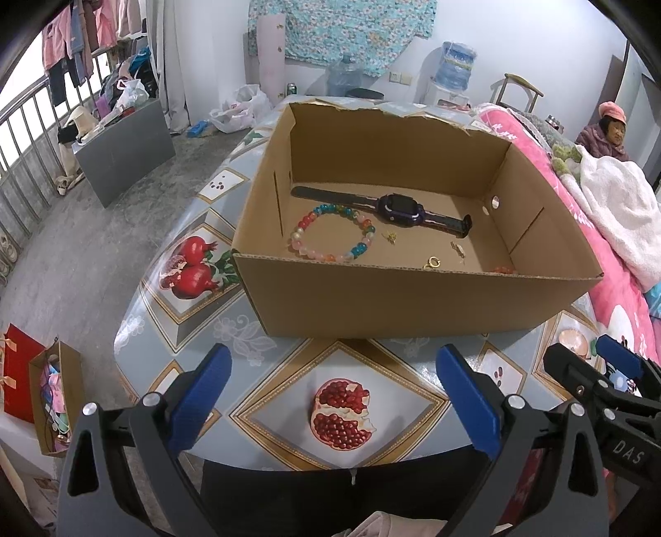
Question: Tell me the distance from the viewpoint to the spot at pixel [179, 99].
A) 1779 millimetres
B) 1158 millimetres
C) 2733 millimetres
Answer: B)

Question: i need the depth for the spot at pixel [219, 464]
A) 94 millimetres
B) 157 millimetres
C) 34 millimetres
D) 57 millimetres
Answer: B)

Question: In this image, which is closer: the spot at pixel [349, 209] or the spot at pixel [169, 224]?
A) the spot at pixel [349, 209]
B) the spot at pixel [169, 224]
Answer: A)

